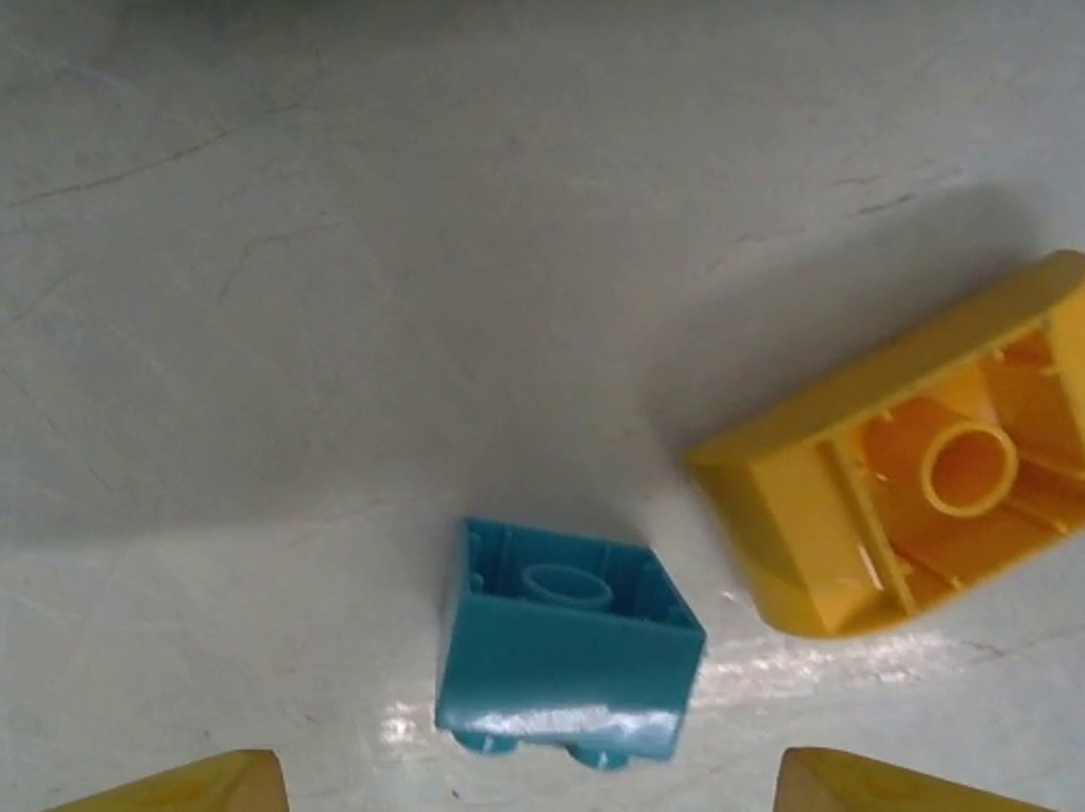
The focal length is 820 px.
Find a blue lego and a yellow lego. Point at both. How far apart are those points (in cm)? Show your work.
Blue lego: pixel (573, 644), depth ~ 10.1 cm
Yellow lego: pixel (986, 436), depth ~ 10.9 cm
Difference in the image plane ~ 6.2 cm
Depth difference = 10.9 - 10.1 = 0.8 cm
Distance = sqrt(difference in the image plane**2 + depth difference**2) = sqrt(6.2**2 + 0.8**2) = 6.3 cm
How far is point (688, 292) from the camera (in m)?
0.12
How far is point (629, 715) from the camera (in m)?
0.10
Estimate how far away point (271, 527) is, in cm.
12.7
